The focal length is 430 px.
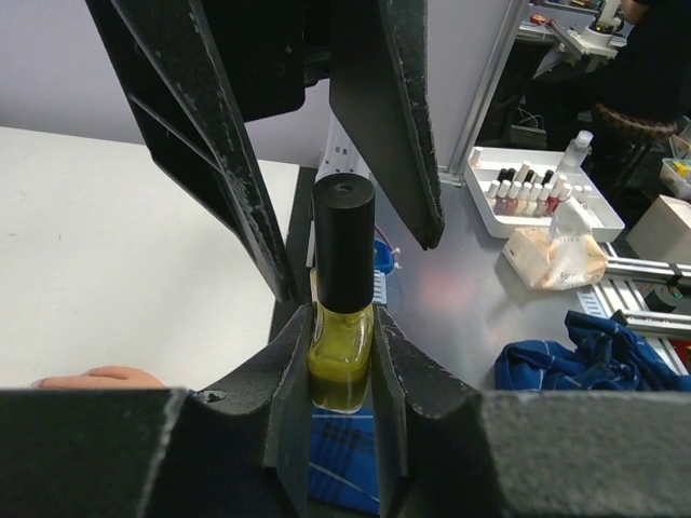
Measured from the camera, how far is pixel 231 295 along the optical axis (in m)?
0.62

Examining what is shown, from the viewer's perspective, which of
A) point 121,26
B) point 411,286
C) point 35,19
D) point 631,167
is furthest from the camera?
point 631,167

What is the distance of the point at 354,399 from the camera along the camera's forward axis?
0.12 m

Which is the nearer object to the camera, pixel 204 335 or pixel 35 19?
pixel 204 335

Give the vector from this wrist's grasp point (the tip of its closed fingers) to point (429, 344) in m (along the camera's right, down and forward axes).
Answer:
(0.117, 0.096, 0.455)

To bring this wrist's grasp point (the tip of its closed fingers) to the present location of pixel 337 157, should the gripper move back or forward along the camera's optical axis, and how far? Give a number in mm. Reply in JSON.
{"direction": "forward", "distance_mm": 385}

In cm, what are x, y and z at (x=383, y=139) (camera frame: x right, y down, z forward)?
(1.1, -4.0, 13.4)

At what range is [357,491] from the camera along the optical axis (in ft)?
1.39

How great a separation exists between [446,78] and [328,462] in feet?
2.27

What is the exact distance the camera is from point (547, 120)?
216.0 cm

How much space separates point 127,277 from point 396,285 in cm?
40.4

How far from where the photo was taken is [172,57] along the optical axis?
98 millimetres

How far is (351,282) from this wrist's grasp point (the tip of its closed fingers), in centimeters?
4.4

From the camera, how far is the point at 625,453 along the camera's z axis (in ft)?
0.10

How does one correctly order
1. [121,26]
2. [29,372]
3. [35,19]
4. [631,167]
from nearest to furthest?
[121,26], [29,372], [35,19], [631,167]

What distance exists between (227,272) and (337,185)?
579 millimetres

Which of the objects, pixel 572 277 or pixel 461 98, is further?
pixel 461 98

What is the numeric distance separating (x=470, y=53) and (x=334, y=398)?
802 mm

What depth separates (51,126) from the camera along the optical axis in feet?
2.84

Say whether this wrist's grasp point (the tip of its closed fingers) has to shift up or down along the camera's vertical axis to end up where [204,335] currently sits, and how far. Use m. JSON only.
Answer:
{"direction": "down", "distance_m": 0.076}

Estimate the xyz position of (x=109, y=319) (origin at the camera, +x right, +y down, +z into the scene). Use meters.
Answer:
(-0.318, 0.073, 0.561)

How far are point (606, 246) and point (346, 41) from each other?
840mm

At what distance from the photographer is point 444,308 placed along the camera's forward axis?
0.66 meters

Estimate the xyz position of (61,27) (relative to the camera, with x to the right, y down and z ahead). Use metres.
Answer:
(-0.503, -0.417, 0.734)

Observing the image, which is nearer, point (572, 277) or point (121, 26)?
point (121, 26)

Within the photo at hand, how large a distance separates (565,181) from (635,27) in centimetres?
122.6

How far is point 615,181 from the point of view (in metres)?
1.91
